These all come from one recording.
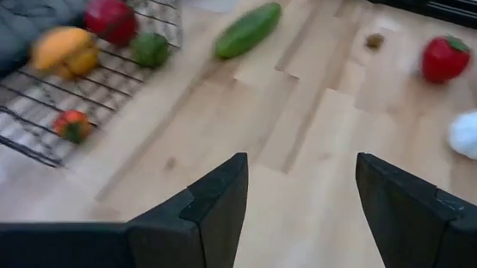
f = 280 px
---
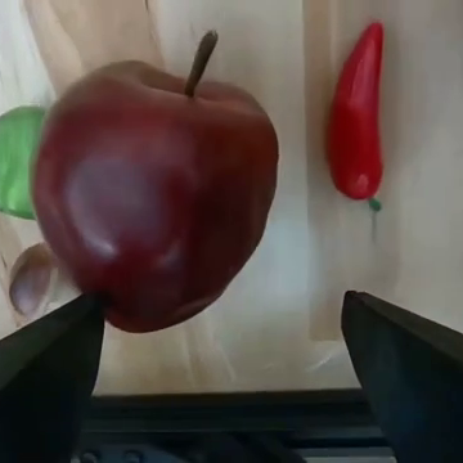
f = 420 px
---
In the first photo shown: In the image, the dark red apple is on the left.
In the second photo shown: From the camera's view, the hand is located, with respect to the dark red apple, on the right.
